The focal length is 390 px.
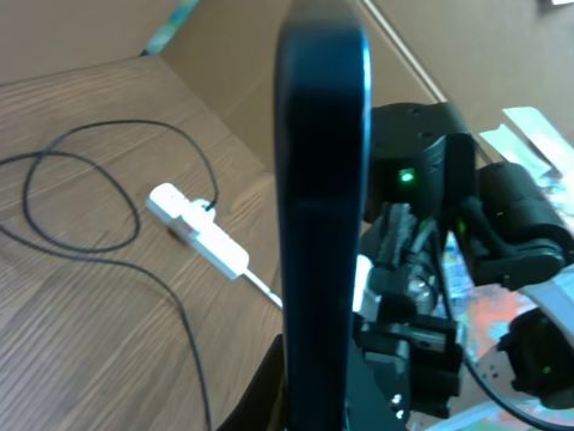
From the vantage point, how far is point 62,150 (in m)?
0.617

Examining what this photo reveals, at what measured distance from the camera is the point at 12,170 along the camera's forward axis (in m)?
0.544

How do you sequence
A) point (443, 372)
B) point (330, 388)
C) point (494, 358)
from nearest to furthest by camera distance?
point (330, 388)
point (443, 372)
point (494, 358)

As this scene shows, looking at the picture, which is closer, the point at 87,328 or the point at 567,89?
the point at 87,328

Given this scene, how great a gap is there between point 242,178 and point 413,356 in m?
0.745

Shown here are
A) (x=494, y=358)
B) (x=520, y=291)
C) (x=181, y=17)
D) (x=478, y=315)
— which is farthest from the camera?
(x=478, y=315)

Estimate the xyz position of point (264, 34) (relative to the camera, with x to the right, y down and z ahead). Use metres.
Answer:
(-0.049, -0.415, 0.894)

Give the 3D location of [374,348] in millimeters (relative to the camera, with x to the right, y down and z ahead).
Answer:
(45, 68, 196)

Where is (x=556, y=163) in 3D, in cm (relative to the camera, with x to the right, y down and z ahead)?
(63.4, -12.3, 85.8)

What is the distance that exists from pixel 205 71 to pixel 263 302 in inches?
23.04

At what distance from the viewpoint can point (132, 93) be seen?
0.812 metres

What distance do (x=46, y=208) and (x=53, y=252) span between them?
2.64 inches

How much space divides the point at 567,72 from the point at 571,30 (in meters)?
0.082

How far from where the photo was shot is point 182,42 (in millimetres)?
948

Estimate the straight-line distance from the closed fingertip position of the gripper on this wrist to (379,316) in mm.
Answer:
119

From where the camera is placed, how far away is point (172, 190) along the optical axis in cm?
69.0

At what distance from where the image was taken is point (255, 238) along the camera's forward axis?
821 millimetres

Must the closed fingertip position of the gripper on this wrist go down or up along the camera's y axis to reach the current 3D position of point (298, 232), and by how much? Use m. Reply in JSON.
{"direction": "up", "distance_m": 0.032}

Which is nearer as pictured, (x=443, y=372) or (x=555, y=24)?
(x=443, y=372)

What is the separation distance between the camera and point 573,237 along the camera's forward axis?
0.238 metres

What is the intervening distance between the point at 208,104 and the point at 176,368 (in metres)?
0.671

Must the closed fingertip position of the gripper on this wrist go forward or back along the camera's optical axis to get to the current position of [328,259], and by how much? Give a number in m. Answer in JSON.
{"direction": "back", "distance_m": 0.045}

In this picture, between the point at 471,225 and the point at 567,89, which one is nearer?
the point at 471,225

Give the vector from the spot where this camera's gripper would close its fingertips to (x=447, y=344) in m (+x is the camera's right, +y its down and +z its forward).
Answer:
(0.076, 0.033, 0.099)

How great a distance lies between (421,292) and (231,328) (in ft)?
1.546

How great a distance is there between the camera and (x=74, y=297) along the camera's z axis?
50.3 cm

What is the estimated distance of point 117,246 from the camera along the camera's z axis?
587mm
